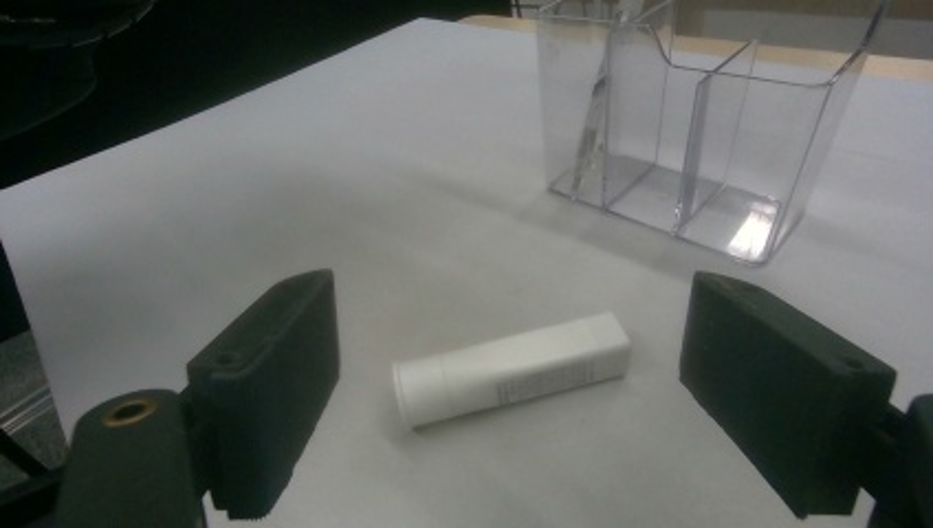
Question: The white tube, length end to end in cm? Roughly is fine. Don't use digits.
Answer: nine centimetres

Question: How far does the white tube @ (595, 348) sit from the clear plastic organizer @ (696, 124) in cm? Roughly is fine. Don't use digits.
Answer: eleven centimetres

